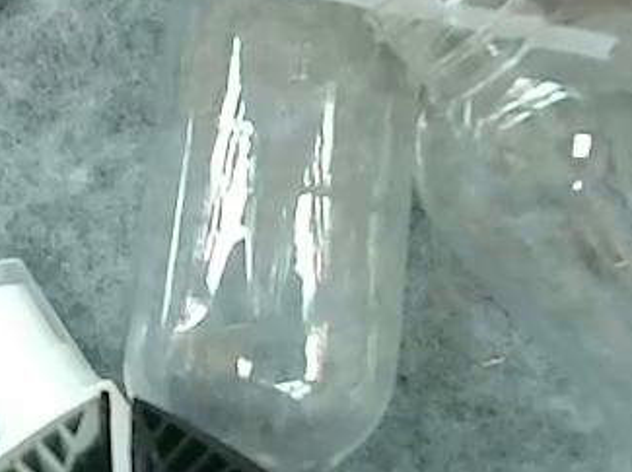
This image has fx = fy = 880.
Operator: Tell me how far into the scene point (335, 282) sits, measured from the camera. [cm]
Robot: 14.4 cm or so.
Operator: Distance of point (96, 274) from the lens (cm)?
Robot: Somewhere near 15.3 cm.
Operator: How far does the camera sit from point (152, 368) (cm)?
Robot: Estimated at 13.9 cm.
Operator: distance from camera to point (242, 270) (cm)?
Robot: It's about 14.0 cm away.
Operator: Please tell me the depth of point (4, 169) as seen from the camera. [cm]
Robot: Maybe 15.6 cm.
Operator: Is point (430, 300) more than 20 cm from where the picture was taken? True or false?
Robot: False
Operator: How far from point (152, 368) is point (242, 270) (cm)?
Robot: The distance is about 2.2 cm.
